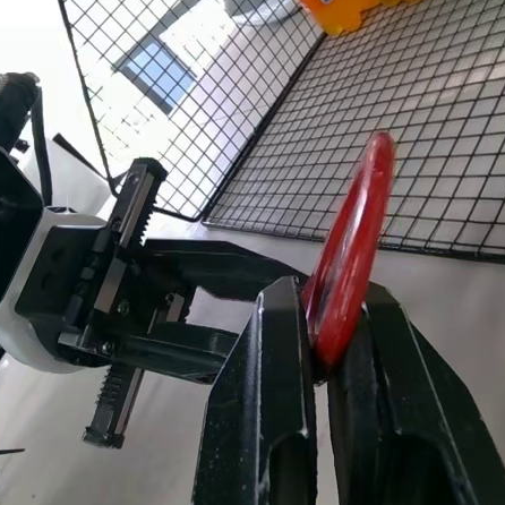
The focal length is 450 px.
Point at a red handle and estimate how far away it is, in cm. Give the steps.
Pixel: (334, 293)
Opposite edges: (314, 356), (383, 133)
Apparent span = √((383 − 314)² + (356 − 133)²) = 233 px
Real span ≈ 3.7 cm
Depth = focal length × real span / apparent span = 450 × 3.7 / 233 = 7.1 cm
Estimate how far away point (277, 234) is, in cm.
27.2
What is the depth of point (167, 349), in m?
0.147
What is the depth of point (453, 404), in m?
0.062
